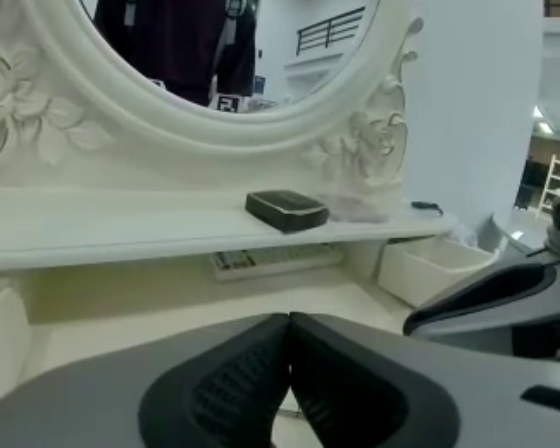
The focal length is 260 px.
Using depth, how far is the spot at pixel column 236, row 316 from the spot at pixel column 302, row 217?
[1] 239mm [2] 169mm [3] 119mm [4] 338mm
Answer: 3
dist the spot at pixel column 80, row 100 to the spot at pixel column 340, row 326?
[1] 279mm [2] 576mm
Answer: 1
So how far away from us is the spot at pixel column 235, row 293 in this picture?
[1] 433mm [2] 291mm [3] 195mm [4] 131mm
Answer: 2
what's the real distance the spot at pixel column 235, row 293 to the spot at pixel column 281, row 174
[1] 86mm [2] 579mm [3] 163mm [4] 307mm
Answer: 3
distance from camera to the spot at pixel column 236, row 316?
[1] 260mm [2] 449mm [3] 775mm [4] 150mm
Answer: 1
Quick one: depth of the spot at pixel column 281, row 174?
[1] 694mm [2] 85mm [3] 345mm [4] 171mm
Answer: 3
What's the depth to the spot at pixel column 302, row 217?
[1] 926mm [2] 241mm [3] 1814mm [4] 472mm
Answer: 2
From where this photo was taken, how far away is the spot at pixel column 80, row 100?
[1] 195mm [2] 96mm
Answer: 1
